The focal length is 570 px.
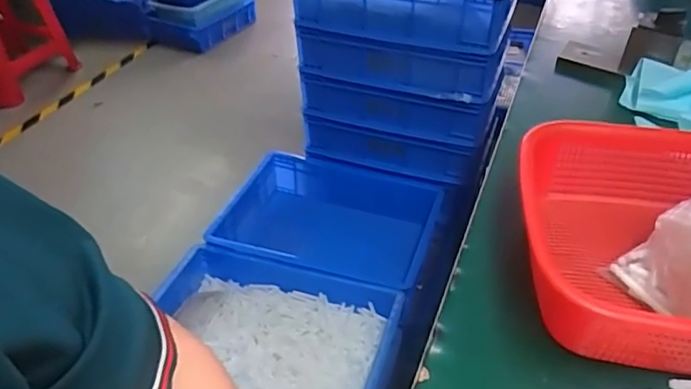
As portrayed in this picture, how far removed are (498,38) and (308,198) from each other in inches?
22.04

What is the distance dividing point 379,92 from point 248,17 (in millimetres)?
1454

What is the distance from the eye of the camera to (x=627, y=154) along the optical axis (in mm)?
472

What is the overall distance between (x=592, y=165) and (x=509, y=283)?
134mm

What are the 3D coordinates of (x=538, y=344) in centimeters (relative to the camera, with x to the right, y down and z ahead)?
(13.6, 10.5, 39.9)

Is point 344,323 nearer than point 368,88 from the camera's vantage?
Yes

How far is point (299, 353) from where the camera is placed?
975mm

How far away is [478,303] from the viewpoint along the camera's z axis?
426mm

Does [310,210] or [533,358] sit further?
[310,210]

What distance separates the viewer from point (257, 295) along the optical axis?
42.11 inches

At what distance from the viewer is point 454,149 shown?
116.1cm

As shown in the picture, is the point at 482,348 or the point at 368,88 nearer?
the point at 482,348

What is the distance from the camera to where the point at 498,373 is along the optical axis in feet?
1.258

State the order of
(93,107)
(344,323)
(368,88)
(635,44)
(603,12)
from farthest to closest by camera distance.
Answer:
(93,107), (368,88), (344,323), (603,12), (635,44)

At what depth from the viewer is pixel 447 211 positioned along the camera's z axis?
4.068 ft

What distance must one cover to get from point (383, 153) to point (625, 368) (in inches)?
35.01

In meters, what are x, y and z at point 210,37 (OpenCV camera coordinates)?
(-0.542, -0.638, 2.309)

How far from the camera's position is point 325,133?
4.129ft

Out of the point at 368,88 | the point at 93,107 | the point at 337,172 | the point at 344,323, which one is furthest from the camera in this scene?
the point at 93,107

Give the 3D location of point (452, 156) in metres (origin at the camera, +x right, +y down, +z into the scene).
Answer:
(0.223, -0.080, 1.172)

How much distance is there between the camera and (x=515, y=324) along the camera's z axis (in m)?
0.413

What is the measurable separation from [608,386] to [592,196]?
0.186 metres

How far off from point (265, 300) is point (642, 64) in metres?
0.731
